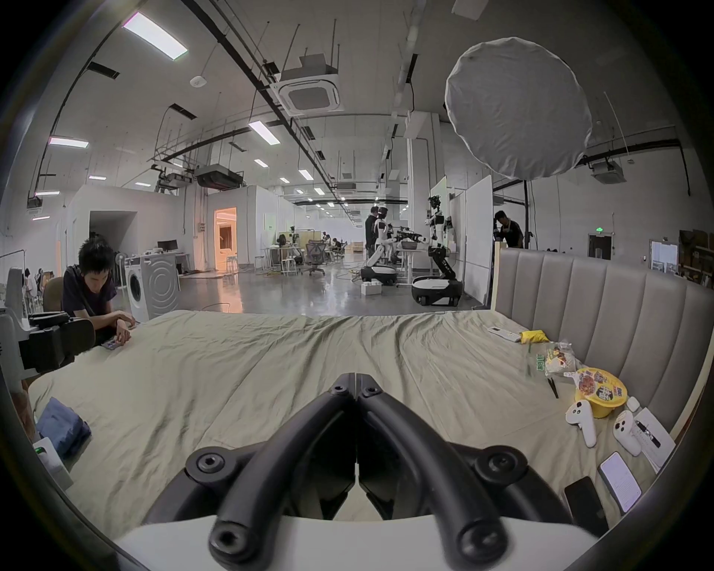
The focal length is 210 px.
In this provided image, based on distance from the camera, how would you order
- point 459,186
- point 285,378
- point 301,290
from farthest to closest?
point 459,186 → point 301,290 → point 285,378

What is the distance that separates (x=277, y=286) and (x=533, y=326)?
4420mm

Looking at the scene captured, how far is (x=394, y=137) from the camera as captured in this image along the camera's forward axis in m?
5.61

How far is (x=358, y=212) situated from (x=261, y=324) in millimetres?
6625

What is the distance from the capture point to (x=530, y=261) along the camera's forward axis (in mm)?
725

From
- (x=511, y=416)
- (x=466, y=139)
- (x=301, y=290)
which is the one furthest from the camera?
(x=301, y=290)

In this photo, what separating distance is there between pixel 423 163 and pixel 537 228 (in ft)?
14.80

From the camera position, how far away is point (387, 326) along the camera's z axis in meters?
0.90

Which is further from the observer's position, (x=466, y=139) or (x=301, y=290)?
(x=301, y=290)

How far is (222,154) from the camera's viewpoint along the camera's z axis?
17.303 ft

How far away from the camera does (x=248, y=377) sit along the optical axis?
50.5 cm

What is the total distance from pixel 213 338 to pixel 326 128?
724.7cm

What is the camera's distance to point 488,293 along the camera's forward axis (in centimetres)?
242.2

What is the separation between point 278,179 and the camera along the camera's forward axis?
23.193 feet

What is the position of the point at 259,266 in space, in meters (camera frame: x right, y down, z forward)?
(-3.249, -0.651, 6.523)

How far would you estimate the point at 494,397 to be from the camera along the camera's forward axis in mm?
401

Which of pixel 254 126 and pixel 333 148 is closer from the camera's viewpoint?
pixel 254 126

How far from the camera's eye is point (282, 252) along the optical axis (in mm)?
6290

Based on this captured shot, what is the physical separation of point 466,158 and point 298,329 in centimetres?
771.3

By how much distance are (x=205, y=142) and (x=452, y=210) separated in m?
6.20

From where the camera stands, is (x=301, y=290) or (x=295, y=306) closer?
(x=295, y=306)

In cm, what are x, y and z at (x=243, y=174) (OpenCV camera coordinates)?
(-410.5, -399.3, 620.3)

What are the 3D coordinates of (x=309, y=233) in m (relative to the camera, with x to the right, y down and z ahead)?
(-1.582, -1.750, 6.764)
